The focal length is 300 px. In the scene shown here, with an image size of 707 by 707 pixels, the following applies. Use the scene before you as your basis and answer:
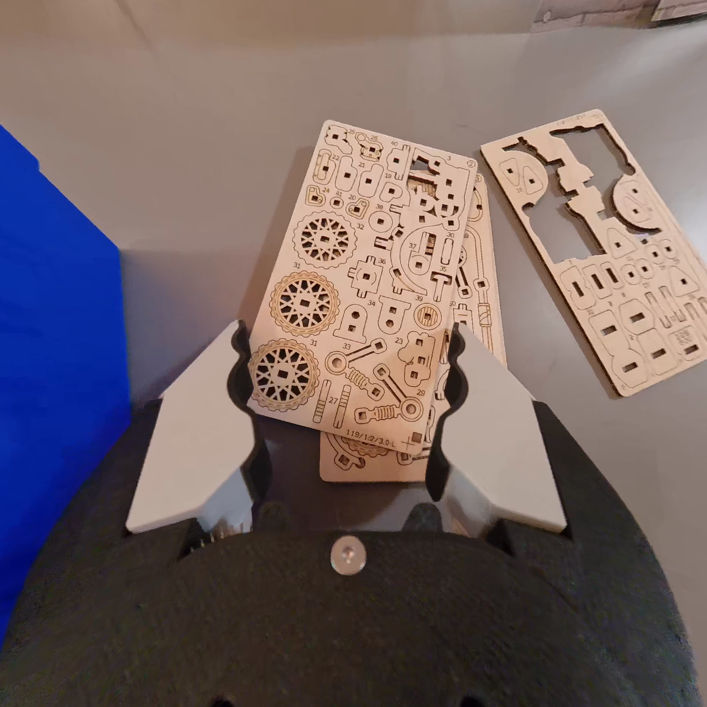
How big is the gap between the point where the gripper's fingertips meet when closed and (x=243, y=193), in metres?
0.10

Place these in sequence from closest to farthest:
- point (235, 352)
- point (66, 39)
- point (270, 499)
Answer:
point (235, 352) < point (270, 499) < point (66, 39)

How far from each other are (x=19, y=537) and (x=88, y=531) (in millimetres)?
43

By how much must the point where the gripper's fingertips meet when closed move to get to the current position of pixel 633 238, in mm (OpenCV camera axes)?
(165, -54, 22)

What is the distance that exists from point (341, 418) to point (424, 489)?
0.05 meters

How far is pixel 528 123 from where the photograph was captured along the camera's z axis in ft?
0.63

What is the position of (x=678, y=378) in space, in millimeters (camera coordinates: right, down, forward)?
(176, 14, 161)

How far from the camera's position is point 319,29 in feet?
0.65

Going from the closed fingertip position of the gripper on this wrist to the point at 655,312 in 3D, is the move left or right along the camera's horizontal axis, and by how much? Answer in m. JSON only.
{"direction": "right", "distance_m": 0.168}

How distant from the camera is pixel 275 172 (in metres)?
0.17

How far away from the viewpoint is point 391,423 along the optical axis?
0.455 feet

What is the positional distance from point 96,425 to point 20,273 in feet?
0.19

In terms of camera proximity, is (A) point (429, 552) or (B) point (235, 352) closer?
(A) point (429, 552)

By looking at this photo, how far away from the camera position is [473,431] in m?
0.08

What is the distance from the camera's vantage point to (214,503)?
0.06 meters

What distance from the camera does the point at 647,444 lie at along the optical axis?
0.15m

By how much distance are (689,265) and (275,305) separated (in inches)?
9.35

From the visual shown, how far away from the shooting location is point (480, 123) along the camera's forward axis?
18.9 centimetres

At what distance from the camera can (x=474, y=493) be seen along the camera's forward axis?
0.213 feet

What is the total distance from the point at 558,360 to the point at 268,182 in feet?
0.62

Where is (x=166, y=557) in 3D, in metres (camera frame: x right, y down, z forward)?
(-0.034, 0.036, 0.053)

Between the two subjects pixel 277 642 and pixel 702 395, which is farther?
pixel 702 395

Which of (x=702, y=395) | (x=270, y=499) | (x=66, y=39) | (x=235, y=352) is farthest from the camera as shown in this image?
(x=66, y=39)

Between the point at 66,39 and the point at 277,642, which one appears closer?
the point at 277,642

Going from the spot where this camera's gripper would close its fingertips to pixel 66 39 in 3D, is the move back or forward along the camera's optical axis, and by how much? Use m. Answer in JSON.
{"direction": "forward", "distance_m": 0.031}

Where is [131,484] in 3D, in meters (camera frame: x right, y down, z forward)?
(-0.049, 0.029, 0.065)

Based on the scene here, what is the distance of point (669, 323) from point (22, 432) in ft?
0.93
